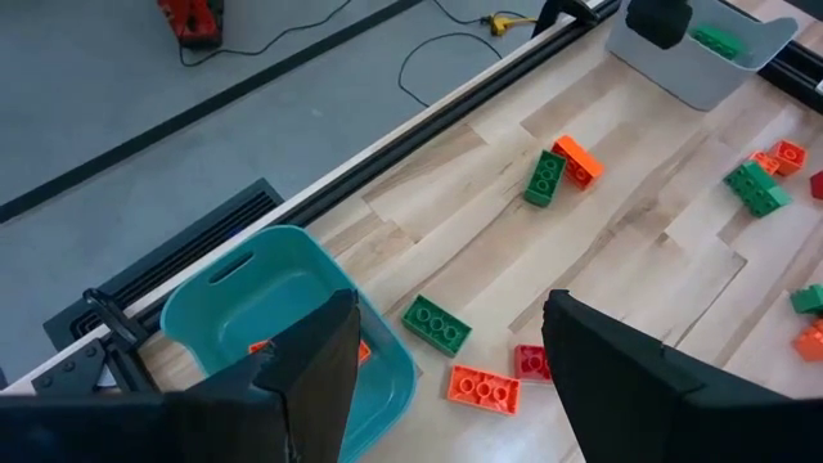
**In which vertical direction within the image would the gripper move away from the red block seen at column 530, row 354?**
up

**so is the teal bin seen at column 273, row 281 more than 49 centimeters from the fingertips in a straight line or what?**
no

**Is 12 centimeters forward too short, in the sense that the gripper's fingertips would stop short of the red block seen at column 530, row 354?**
yes

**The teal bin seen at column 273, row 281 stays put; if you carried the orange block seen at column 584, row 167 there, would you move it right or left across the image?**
left

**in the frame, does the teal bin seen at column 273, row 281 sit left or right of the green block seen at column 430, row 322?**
left

